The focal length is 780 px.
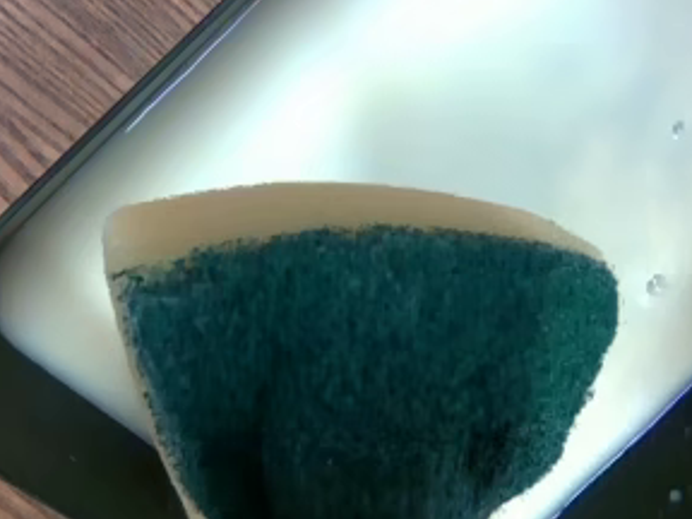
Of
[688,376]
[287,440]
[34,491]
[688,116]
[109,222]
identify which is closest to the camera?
[287,440]

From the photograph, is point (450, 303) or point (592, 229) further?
point (592, 229)

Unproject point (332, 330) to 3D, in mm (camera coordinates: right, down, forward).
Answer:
(-1, 8, 84)

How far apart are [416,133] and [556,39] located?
4.1cm

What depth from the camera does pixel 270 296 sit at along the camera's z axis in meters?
0.08

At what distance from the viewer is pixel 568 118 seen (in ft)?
0.65

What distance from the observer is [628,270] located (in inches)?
8.52

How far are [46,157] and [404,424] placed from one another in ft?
0.37

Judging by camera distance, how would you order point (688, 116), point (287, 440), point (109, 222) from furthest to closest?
point (688, 116) > point (109, 222) > point (287, 440)

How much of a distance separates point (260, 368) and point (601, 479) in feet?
0.59

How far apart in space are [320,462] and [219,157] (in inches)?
4.08

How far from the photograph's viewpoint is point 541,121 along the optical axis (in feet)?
0.64

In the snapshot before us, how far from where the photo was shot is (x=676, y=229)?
0.711ft

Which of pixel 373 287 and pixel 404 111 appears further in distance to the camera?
pixel 404 111

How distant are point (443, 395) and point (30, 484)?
0.09 m

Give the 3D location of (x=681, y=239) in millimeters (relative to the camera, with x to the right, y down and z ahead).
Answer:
(95, -6, 218)

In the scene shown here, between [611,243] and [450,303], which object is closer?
[450,303]

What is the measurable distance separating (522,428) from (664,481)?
0.511ft

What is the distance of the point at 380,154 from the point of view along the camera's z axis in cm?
18.5

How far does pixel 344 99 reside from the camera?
17.9 centimetres

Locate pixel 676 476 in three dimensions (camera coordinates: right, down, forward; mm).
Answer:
(96, 63, 218)

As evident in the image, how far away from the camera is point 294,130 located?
0.582 feet

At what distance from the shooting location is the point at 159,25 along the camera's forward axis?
0.543 feet
